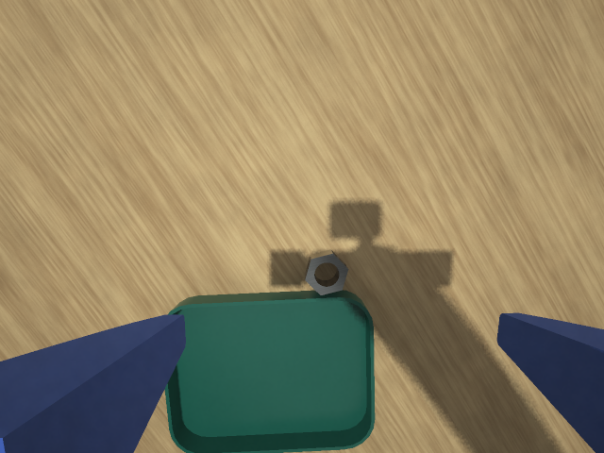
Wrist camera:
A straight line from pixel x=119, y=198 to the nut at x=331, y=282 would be 23.2 cm long.
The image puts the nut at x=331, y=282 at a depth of 29.9 cm.
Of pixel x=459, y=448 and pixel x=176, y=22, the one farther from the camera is pixel x=459, y=448.
